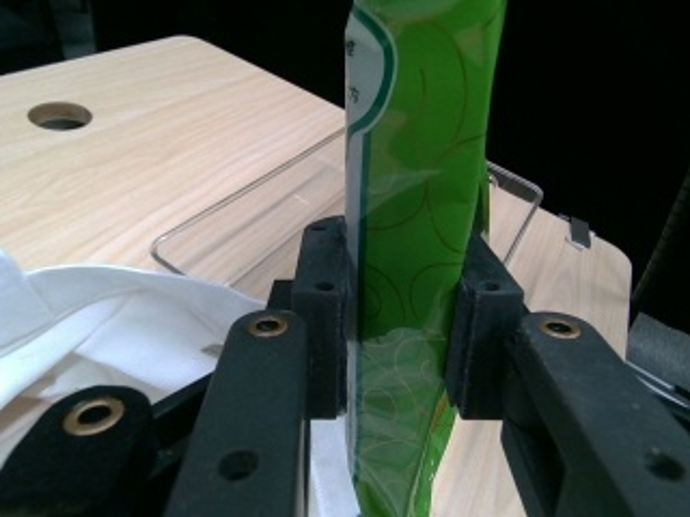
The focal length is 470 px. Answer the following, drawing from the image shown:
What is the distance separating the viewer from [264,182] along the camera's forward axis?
16.57 inches

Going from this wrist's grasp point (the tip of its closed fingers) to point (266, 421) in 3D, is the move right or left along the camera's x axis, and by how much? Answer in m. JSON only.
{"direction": "left", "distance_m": 0.022}

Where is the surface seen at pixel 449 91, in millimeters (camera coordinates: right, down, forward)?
(16, -25, 69)

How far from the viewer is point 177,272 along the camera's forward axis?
0.323 metres

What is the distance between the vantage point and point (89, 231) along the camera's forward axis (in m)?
0.331

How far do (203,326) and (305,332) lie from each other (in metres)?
0.144

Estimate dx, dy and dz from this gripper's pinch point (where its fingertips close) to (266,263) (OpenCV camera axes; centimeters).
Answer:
(-7.1, 0.2, 23.9)

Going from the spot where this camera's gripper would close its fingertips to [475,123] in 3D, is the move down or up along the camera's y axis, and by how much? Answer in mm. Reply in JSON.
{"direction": "up", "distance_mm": 23}

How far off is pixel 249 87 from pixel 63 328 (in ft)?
1.365

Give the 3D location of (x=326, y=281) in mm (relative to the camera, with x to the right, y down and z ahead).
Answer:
(-3, 4, 86)

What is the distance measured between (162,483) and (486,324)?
56 millimetres

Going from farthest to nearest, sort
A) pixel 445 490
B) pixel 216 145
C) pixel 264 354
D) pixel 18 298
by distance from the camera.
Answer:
1. pixel 216 145
2. pixel 445 490
3. pixel 18 298
4. pixel 264 354

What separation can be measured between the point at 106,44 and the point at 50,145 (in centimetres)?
135.4

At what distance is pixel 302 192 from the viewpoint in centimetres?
42.4

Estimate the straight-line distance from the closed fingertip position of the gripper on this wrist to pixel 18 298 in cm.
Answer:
14.5

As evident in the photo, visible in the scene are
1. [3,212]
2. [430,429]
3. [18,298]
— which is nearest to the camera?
[430,429]

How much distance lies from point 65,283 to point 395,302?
0.147m

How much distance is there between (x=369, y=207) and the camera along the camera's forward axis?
0.079 meters

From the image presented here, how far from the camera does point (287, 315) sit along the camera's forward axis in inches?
3.09

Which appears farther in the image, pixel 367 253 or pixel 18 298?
pixel 18 298

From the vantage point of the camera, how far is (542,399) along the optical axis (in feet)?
0.213

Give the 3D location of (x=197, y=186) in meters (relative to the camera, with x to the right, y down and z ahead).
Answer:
(-0.123, -0.061, 0.395)

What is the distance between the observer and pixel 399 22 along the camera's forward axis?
65 mm

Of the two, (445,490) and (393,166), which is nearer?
(393,166)

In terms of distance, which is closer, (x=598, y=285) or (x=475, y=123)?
(x=475, y=123)

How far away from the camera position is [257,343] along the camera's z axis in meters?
0.072

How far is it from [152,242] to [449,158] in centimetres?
30.7
